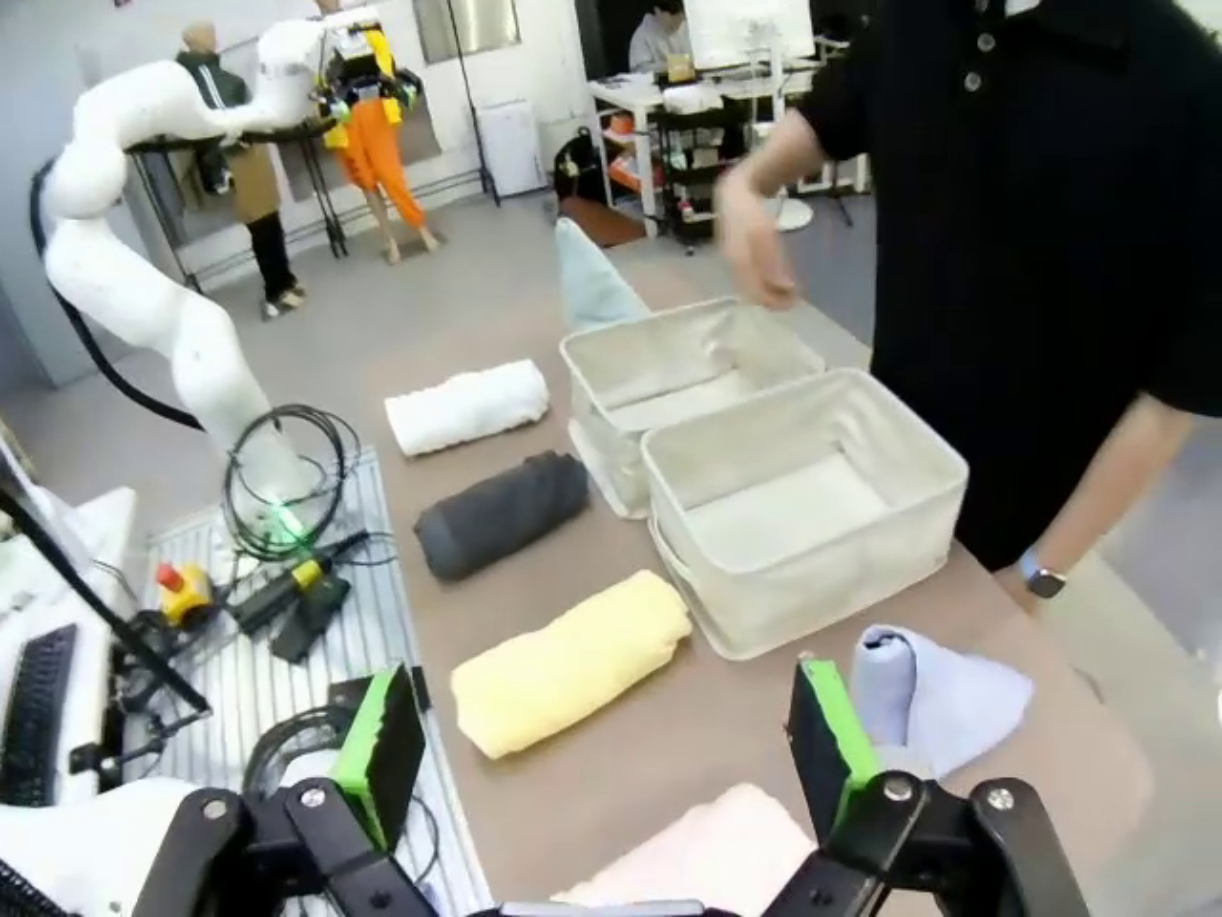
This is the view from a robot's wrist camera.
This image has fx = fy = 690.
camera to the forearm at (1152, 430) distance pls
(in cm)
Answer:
51.6 centimeters
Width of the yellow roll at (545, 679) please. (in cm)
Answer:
9.0 centimeters
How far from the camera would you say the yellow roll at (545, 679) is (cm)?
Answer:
60.3 centimeters
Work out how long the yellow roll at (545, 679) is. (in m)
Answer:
0.238 meters
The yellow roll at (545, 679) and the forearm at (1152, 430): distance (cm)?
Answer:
62.3 centimeters
